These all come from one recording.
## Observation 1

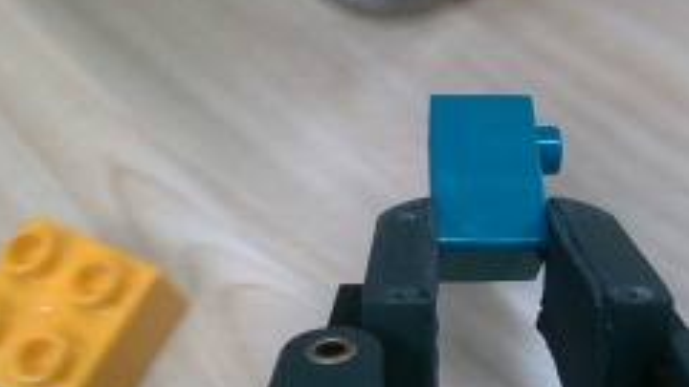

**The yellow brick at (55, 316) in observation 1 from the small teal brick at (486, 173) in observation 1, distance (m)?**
About 0.086 metres

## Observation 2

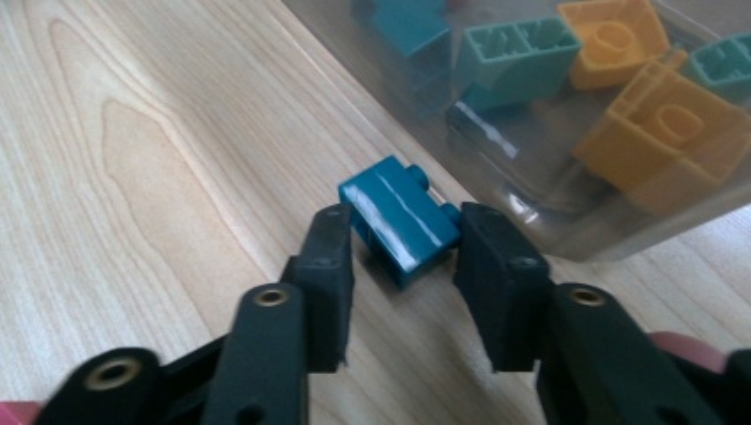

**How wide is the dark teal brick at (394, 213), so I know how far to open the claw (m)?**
About 0.019 metres

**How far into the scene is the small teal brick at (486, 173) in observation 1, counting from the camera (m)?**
About 0.104 metres

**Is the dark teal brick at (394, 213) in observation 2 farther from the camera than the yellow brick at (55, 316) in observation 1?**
No

